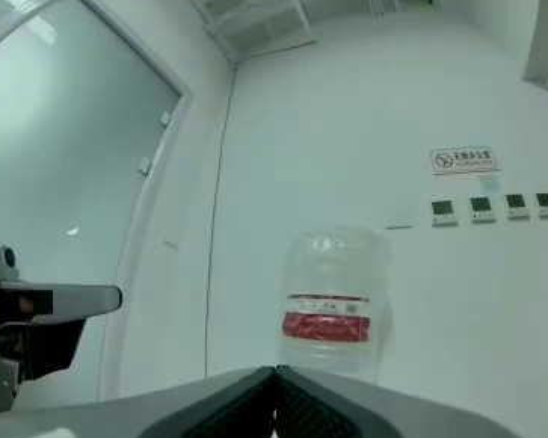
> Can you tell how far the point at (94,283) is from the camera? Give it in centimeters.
roughly 76.9 cm
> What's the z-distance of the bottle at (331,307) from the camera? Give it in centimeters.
roughly 47.3 cm
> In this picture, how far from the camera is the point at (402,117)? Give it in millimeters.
roughly 926 mm
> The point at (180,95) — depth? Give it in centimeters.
roughly 134.7 cm
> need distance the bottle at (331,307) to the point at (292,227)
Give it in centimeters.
roughly 47.1 cm
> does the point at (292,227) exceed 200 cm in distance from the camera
nope
